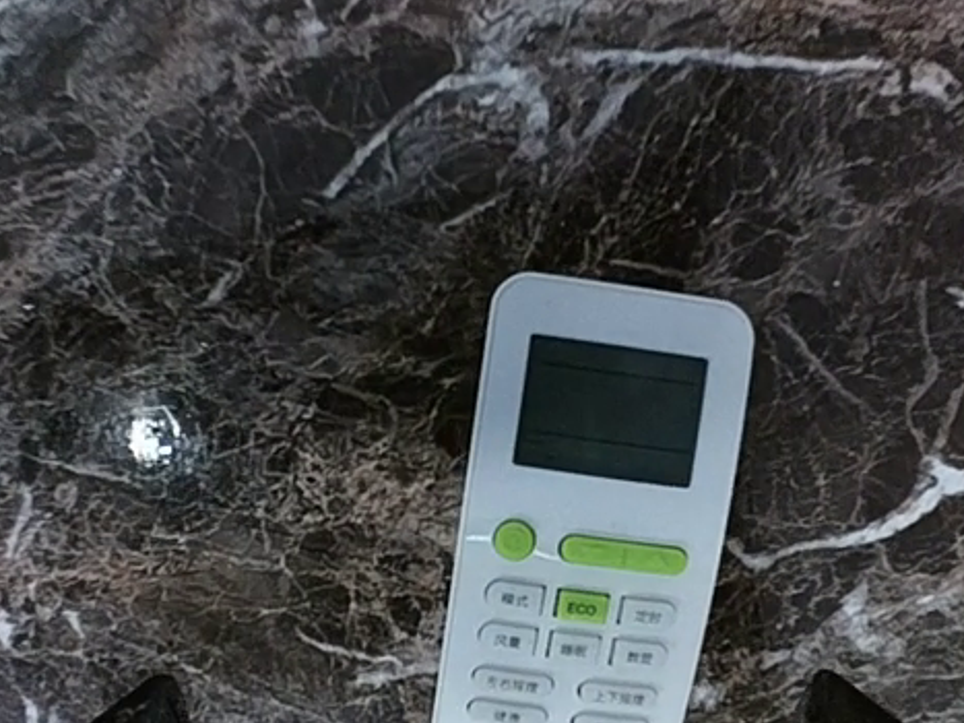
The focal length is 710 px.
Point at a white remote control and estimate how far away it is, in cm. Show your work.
Location: (612, 410)
Edge pixels: (454, 559), (710, 596)
Apparent size = sqrt((710 - 454)^2 + (596 - 559)^2) = 259 px
Physical size: about 5.4 cm
Depth = focal length * physical size / apparent size = 710 * 5.4 / 259 = 14.8 cm
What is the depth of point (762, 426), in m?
0.154
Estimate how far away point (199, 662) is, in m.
0.163
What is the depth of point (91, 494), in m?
0.165
